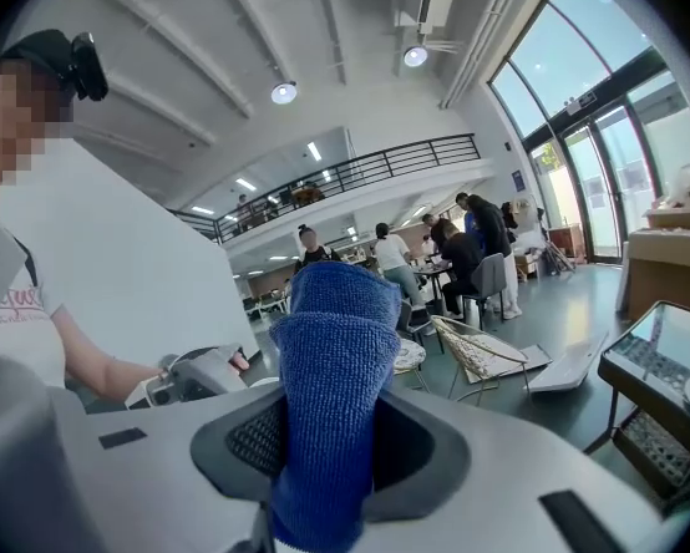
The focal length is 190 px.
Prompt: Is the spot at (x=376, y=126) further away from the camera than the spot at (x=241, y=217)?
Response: Nope.

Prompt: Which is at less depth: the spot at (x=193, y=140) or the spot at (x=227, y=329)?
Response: Pretty sure it's the spot at (x=227, y=329).

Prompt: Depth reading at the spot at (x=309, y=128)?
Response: That's 4.37 meters.

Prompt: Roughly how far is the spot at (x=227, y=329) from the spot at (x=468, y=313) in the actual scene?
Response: I'd say 3.56 meters.

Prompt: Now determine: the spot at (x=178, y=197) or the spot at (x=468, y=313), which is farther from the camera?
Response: The spot at (x=178, y=197) is the farther one.

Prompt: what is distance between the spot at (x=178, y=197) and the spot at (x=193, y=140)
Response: It comes to 2.09 meters.

